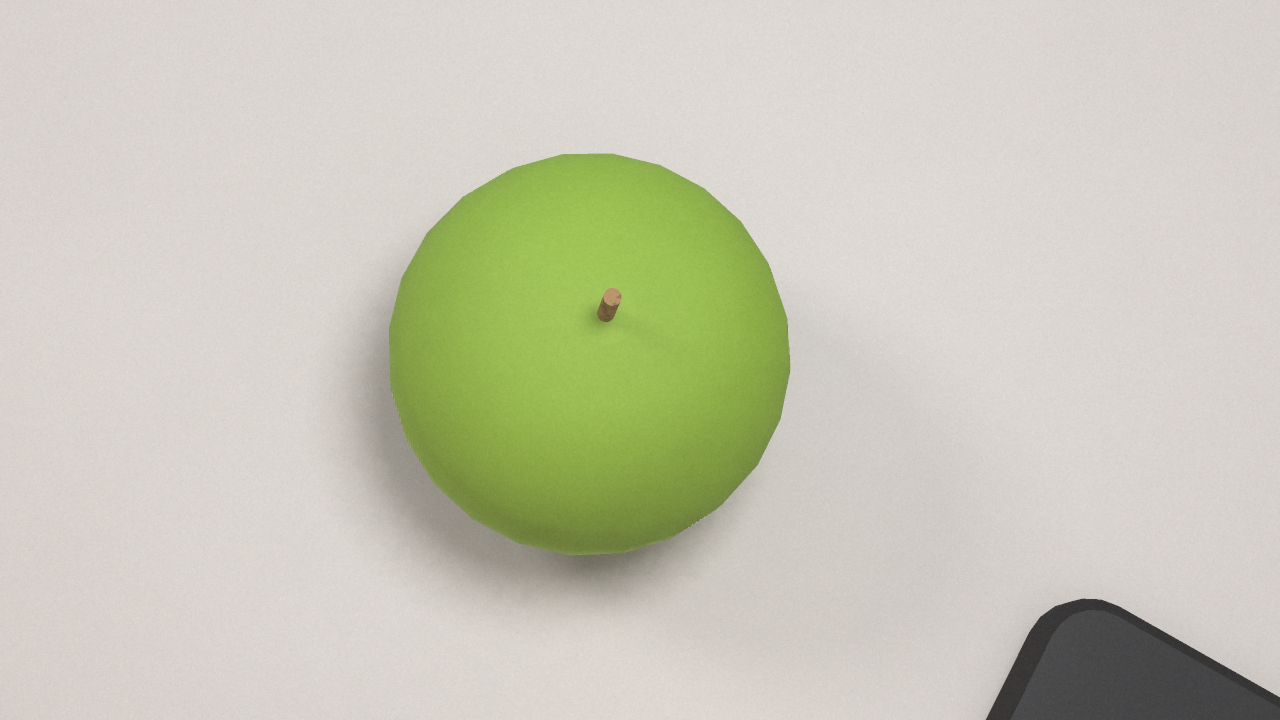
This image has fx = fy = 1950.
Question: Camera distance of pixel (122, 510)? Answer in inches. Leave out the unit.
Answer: 13

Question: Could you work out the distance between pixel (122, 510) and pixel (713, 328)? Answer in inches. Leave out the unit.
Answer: 4

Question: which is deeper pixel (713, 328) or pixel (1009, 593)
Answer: pixel (1009, 593)

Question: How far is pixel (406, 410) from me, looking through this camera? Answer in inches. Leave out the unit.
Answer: 11

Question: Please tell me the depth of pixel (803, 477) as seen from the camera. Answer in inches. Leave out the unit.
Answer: 13

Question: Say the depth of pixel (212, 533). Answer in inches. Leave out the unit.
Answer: 13

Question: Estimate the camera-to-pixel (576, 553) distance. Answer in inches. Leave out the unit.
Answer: 12

